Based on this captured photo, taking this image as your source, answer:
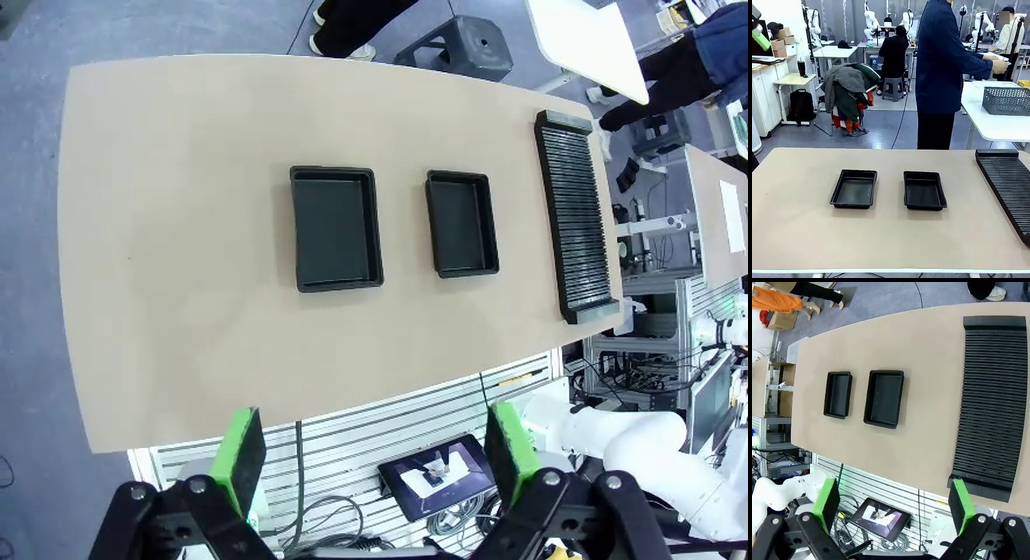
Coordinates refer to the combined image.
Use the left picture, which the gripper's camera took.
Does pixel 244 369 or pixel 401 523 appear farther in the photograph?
pixel 401 523

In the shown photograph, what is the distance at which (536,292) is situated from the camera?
2.765 ft

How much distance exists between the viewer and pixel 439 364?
0.734 m

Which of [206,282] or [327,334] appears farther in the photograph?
[327,334]

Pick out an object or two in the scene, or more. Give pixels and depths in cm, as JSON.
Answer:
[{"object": "long black ribbed rack", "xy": [572, 214], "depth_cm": 87.5}]

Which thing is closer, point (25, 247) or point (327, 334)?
point (327, 334)

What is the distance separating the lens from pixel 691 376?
1483mm

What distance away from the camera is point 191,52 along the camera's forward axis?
133.3cm

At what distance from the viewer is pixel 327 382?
645 millimetres

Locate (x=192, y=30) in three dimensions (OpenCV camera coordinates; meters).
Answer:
(-0.715, -1.000, 1.332)

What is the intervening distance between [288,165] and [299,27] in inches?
50.63

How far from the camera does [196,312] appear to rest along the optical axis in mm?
565

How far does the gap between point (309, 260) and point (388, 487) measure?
0.478 metres

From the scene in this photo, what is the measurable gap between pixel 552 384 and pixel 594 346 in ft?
3.840

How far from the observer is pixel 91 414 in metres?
0.488

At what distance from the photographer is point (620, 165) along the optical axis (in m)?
2.551

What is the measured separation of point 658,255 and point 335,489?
297.8cm

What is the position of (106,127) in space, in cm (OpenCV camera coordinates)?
(-39.8, -23.5, 50.7)
